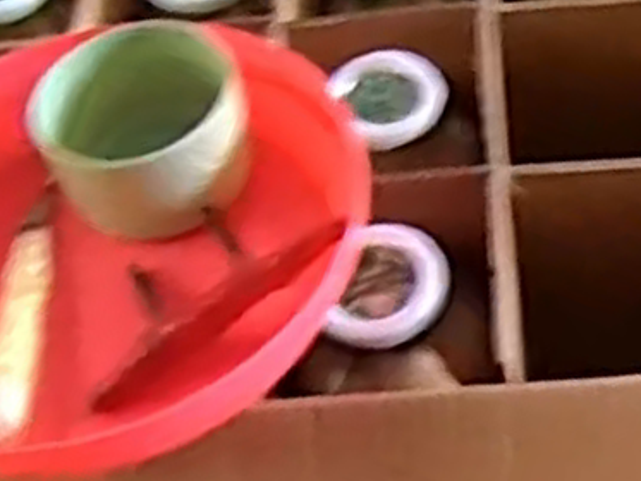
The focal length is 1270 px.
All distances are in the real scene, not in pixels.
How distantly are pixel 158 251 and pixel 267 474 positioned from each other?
12.1 centimetres

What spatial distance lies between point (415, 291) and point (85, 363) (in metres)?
0.144

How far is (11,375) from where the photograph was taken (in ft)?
1.871

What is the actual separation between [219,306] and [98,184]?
3.75 inches

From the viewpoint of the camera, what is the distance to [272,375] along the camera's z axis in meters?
0.532

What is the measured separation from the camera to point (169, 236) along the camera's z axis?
60.1 centimetres

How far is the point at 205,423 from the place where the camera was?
1.742 feet

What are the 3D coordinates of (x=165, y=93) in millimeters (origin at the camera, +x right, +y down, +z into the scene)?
(-75, -73, 644)

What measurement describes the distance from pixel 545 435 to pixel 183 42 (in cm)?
26.4

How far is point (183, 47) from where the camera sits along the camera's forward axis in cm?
63.9

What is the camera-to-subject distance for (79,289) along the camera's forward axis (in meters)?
0.595

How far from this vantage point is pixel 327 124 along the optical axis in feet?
1.909

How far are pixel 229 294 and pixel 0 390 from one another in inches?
3.97

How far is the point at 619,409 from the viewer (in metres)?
0.524

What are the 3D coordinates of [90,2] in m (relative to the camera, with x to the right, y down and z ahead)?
(-0.130, -0.136, 0.745)

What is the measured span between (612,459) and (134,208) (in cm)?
24.3

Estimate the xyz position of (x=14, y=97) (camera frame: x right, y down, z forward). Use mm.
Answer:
(-146, -70, 641)

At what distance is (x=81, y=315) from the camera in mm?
586
